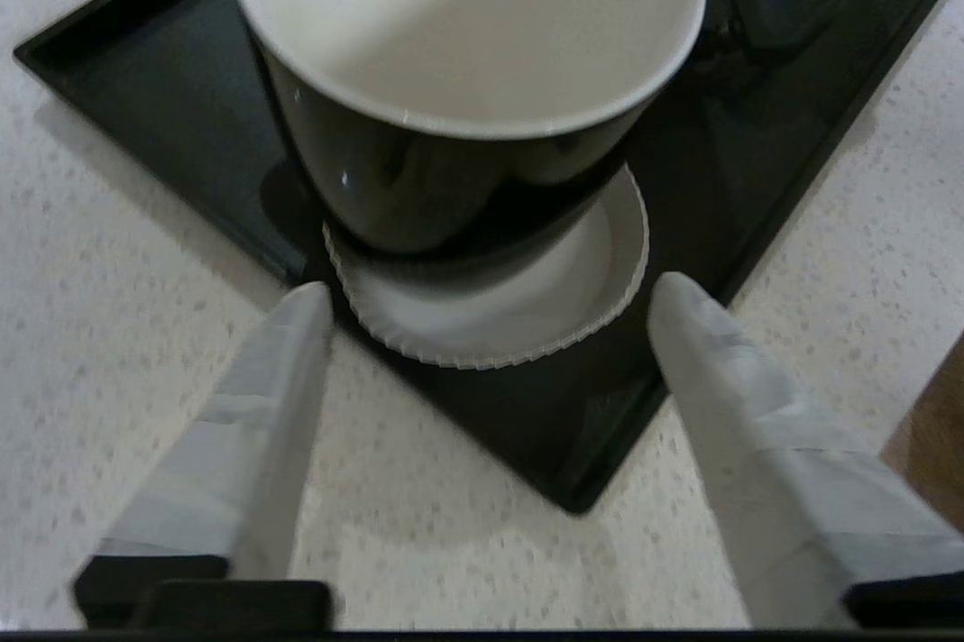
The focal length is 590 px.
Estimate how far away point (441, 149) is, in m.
0.104
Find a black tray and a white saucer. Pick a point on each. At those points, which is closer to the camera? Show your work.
Black tray: at (146, 61), depth ≈ 23.1 cm
White saucer: at (487, 314), depth ≈ 19.0 cm
Comparison: 19.0 < 23.1
Answer: white saucer
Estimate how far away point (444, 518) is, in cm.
17.7
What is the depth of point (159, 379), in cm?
19.0
